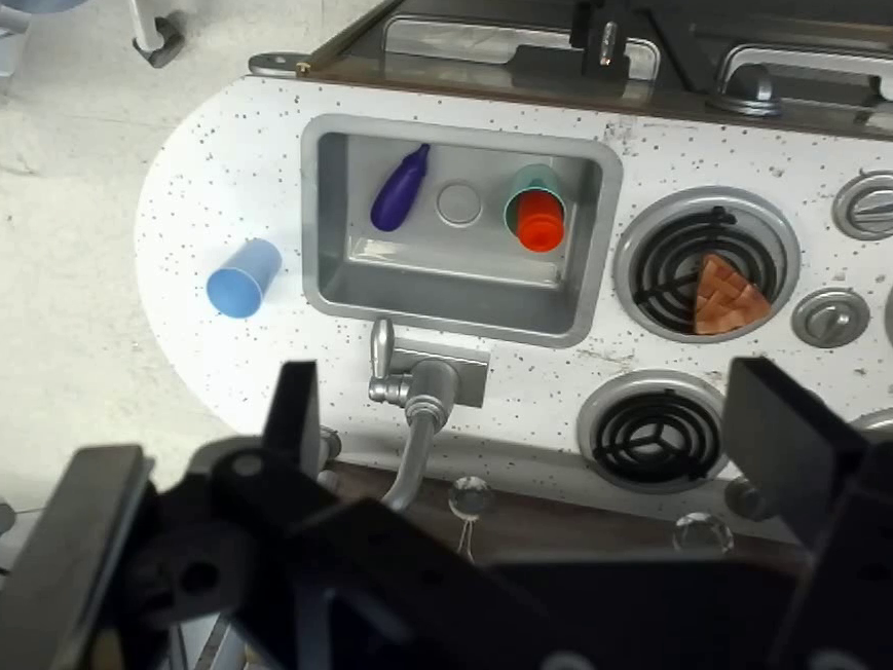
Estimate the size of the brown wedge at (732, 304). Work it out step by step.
Physical size ~ 5.6 cm
Opposite edges: (731, 334), (735, 266)
Size in pixels = sqrt((735 - 731)**2 + (334 - 266)**2) = 68 px
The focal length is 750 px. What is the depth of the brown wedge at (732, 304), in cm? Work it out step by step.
Distance = focal length * physical size / size in pixels = 750 * 5.6 / 68 = 61.8 cm
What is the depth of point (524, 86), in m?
0.604
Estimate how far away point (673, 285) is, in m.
0.597
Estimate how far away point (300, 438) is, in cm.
12.4
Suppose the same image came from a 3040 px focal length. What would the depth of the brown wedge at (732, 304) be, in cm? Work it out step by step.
Distance = focal length * physical size / size in pixels = 3040 * 5.6 / 68 = 250.4 cm
